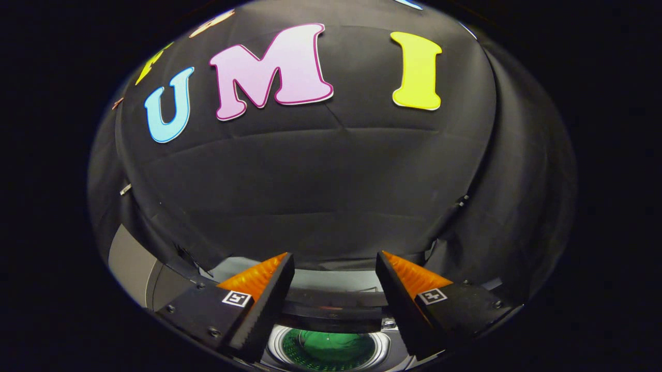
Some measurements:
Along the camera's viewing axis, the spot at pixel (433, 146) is 36 centimetres out.
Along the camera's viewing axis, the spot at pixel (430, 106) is 29 centimetres out.
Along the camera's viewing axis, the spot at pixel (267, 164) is 39 centimetres out.
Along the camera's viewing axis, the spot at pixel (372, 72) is 26 centimetres out.
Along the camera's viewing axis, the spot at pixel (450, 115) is 30 centimetres out.
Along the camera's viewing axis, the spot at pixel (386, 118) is 33 centimetres out.
